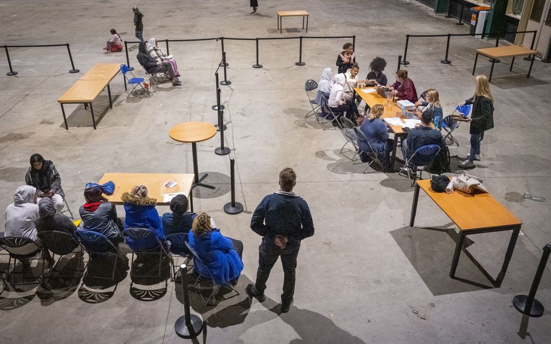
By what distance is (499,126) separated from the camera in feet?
31.1

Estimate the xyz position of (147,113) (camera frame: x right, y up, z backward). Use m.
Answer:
(-2.98, 1.37, -10.29)

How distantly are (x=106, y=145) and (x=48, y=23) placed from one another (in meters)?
13.5

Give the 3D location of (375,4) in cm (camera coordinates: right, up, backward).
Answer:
(514, 861, -2273)

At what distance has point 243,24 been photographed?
18688 mm

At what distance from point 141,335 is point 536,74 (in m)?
12.5

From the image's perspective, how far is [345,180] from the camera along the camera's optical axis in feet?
25.0

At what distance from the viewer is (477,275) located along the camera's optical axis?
554cm

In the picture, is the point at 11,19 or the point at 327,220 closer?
the point at 327,220

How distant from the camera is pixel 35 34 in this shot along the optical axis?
17.3 m

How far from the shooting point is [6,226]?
5.23 m

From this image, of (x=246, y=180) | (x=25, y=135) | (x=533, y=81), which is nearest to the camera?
(x=246, y=180)

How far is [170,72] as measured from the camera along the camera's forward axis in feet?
39.1

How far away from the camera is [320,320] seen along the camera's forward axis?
491 cm

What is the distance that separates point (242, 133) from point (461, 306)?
18.5 ft

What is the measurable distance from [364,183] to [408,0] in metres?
19.5

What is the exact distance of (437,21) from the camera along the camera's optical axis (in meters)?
19.0

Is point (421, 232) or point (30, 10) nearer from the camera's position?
point (421, 232)

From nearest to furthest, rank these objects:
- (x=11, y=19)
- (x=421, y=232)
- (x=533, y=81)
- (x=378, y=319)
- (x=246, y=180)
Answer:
(x=378, y=319)
(x=421, y=232)
(x=246, y=180)
(x=533, y=81)
(x=11, y=19)

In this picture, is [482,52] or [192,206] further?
[482,52]

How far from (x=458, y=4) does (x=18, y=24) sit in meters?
19.0

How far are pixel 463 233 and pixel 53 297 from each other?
4.83 metres

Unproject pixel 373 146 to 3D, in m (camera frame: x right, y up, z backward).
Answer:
(1.68, 0.44, -7.58)
